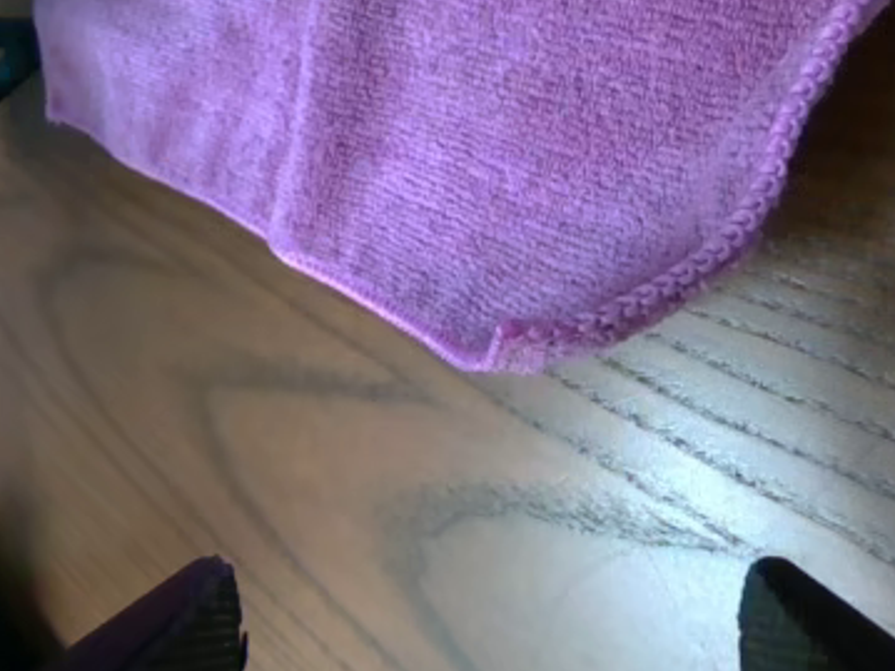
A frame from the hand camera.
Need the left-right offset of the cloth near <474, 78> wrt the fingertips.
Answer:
0.2 cm to the left to line up with the cloth near <474, 78>.
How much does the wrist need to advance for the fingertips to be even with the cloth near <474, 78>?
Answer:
Estimated 11.1 cm.
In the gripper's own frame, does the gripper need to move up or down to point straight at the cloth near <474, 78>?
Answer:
In the end effector's frame, pointing straight at the cloth near <474, 78> requires the gripper to move up.
